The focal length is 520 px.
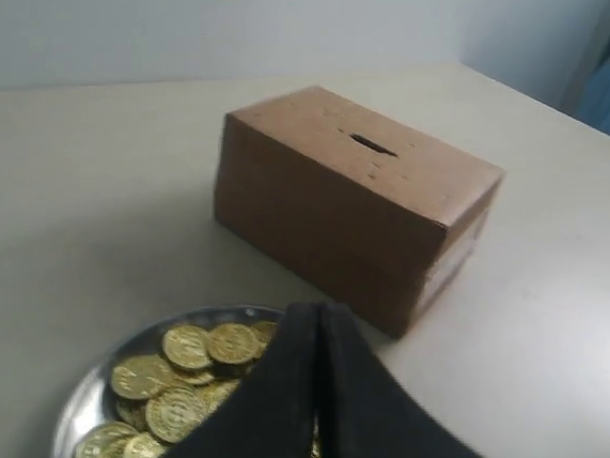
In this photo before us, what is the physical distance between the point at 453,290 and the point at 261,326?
0.619ft

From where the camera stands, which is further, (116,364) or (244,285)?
(244,285)

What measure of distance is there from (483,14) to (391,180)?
2.695 feet

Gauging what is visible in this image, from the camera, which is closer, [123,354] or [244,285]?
[123,354]

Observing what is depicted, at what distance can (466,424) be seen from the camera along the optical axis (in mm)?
355

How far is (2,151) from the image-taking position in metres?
0.508

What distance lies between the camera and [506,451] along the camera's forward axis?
13.59 inches

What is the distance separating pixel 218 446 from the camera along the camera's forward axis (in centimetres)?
6.7

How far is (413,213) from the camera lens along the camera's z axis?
35.2cm

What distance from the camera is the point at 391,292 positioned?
38.8 centimetres

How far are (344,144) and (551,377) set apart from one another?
0.238 metres

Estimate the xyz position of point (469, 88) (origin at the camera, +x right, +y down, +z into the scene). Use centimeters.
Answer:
(30.7, -26.2, 96.6)

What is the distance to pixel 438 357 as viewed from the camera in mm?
399

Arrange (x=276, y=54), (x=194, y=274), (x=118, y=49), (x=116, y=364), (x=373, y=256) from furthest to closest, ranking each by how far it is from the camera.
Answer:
(x=276, y=54) > (x=118, y=49) > (x=194, y=274) > (x=373, y=256) > (x=116, y=364)

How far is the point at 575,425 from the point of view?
0.372 meters

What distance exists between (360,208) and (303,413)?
305 mm

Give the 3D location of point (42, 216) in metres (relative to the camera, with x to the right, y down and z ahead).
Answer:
(-0.216, -0.011, 0.442)

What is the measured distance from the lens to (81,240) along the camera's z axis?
16.83 inches

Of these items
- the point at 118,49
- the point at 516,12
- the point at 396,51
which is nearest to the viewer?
the point at 118,49

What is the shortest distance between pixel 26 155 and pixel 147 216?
146mm

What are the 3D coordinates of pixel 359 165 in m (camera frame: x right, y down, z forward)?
(0.041, -0.048, 0.393)

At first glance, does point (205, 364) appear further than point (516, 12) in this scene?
No

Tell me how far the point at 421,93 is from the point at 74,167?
1.934 feet
